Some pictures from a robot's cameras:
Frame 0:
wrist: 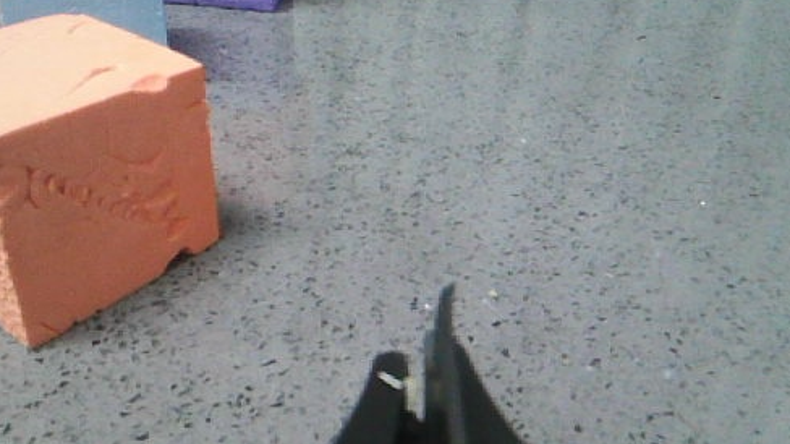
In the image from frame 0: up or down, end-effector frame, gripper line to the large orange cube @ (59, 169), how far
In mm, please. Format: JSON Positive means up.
{"up_mm": 9}
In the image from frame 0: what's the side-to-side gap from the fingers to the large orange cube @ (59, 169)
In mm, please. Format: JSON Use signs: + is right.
{"right_mm": -87}
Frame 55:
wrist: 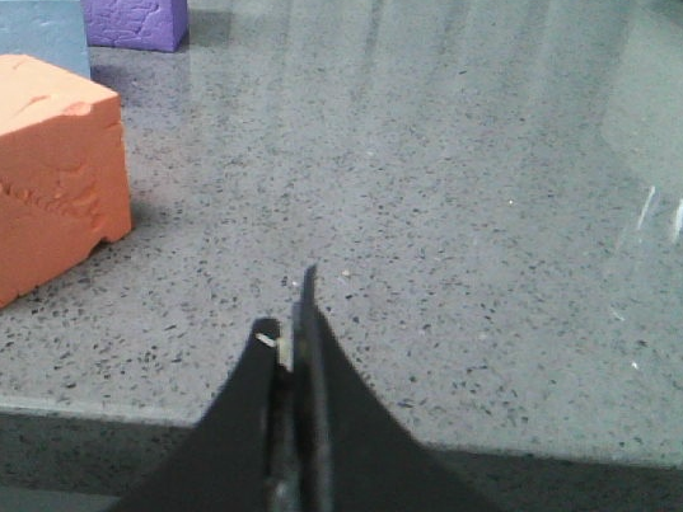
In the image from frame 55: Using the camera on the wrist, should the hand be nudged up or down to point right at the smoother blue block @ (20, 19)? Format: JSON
{"answer": "up"}
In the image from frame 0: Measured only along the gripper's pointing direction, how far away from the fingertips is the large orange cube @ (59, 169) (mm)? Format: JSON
{"answer_mm": 83}
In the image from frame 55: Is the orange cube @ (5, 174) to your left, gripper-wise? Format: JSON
{"answer": true}
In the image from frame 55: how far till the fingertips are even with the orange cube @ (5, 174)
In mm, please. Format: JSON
{"answer_mm": 83}
